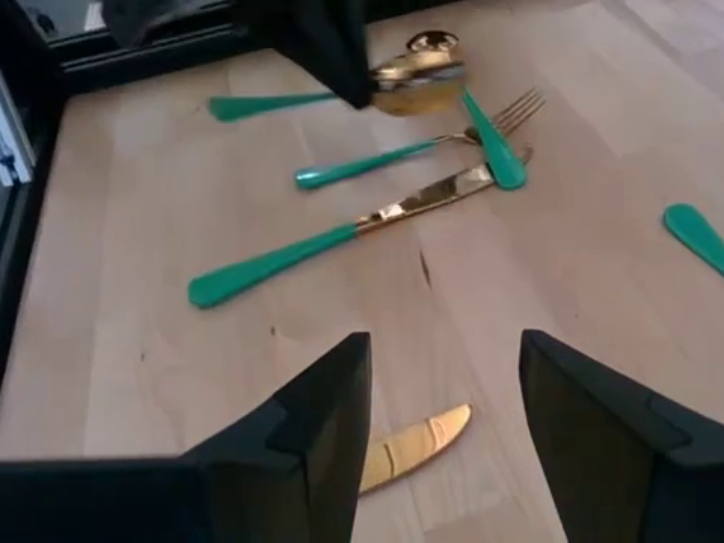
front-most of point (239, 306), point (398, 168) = point (239, 306)
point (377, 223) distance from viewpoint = 12 in
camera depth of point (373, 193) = 12 in
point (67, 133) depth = 16 in
